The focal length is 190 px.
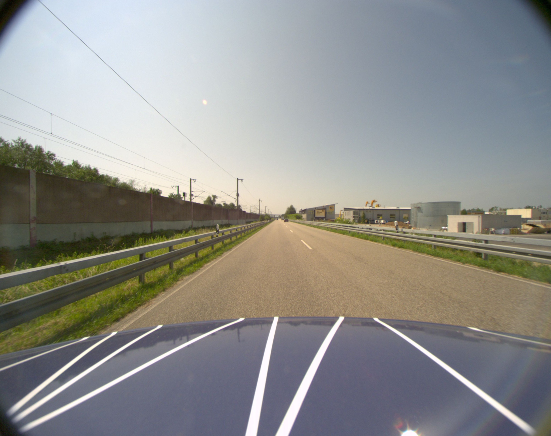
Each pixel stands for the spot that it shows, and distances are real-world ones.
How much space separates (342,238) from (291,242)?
14.8 feet

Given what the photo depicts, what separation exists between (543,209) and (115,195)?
342 feet

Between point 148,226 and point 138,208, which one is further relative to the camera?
point 148,226

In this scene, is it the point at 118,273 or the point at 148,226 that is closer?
the point at 118,273

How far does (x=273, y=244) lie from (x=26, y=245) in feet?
35.7

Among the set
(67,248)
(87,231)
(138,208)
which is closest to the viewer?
(67,248)

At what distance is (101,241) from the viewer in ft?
36.2

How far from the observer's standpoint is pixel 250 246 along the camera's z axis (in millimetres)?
11898

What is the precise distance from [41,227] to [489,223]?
61989 mm

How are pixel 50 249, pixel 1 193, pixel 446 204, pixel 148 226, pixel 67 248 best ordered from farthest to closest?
pixel 446 204 → pixel 148 226 → pixel 67 248 → pixel 50 249 → pixel 1 193

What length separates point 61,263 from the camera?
22.7 ft

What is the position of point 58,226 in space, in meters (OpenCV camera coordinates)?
(-10.15, 0.28, 9.03)

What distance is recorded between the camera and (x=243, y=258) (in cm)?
836

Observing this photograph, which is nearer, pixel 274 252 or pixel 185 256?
pixel 185 256

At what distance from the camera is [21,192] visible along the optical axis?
770 centimetres

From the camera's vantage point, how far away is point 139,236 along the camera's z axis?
14.1 meters

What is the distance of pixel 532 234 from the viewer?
124ft

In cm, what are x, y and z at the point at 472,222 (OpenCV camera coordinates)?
(4137, 50, 4094)

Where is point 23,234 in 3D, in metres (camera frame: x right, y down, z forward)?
(-10.15, 0.56, 7.75)

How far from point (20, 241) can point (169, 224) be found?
10470 millimetres

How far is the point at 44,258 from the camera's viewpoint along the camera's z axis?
7854 mm

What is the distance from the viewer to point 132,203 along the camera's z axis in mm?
13525

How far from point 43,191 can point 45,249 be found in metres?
2.52
